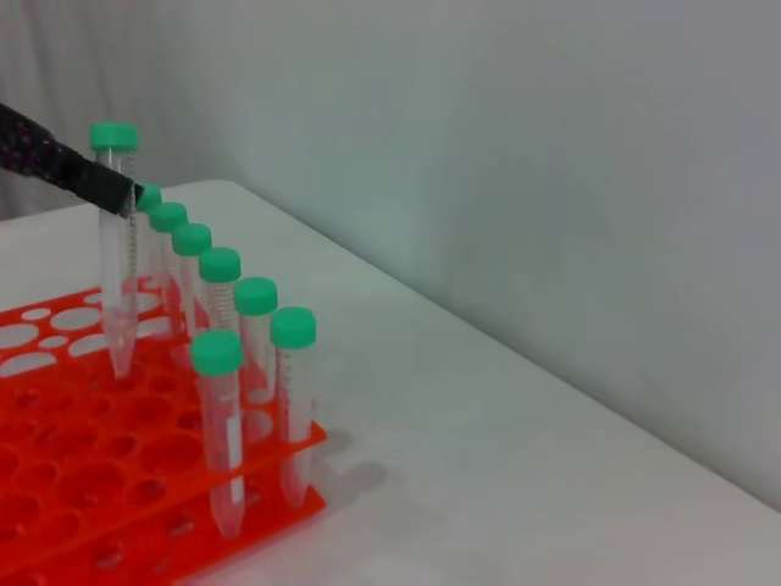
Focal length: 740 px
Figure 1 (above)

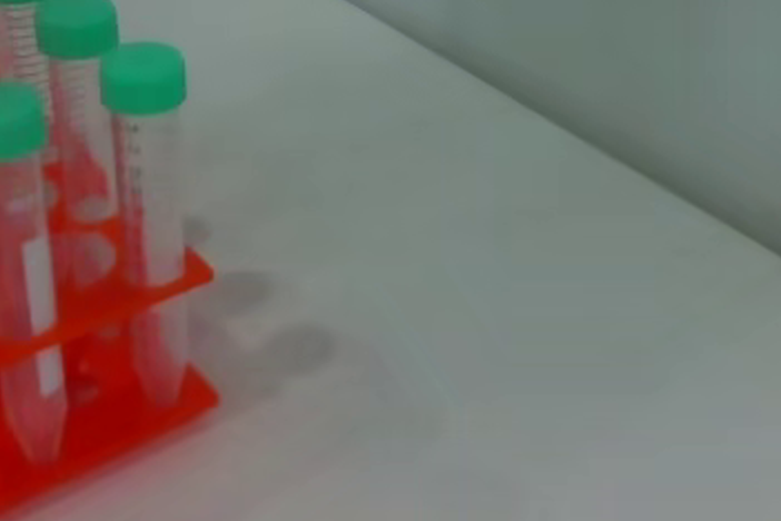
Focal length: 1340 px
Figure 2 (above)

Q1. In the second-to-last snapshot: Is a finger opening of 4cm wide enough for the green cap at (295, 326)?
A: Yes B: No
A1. A

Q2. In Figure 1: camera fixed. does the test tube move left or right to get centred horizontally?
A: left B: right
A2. B

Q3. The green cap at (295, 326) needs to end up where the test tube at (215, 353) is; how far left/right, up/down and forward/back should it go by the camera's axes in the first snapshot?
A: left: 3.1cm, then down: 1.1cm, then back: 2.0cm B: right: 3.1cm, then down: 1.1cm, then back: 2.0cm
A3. A

